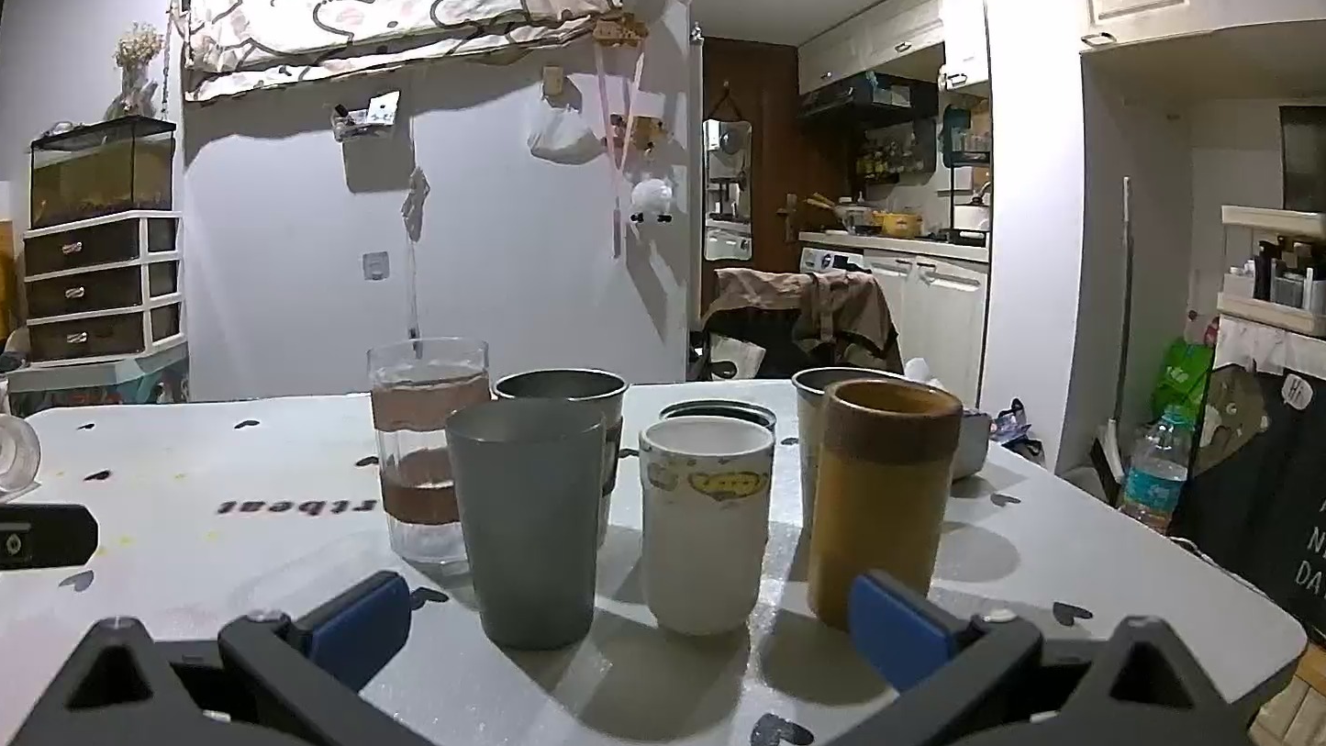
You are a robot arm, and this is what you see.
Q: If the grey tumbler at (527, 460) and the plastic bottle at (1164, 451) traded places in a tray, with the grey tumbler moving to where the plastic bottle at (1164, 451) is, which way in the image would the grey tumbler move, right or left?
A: right
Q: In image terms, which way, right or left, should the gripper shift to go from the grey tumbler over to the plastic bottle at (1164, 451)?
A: right
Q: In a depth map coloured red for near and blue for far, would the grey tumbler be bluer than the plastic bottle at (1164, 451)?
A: no
